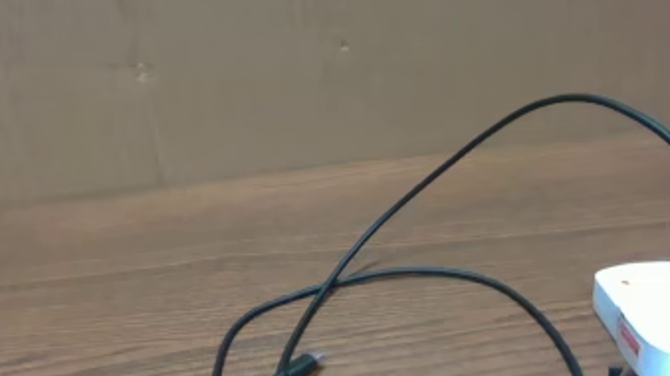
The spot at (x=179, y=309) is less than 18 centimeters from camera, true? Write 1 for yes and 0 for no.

0

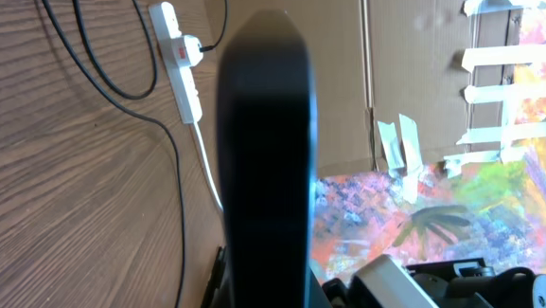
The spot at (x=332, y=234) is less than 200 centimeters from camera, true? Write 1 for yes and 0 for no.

1

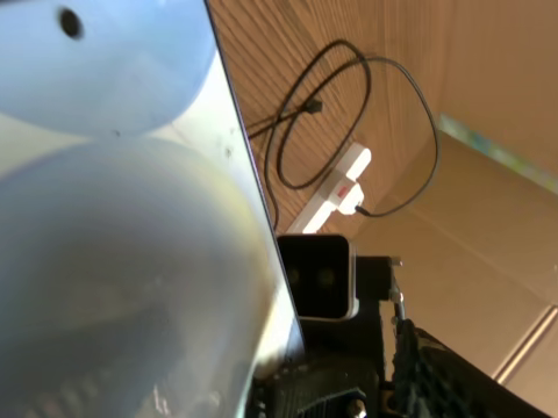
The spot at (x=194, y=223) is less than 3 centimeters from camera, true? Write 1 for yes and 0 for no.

0

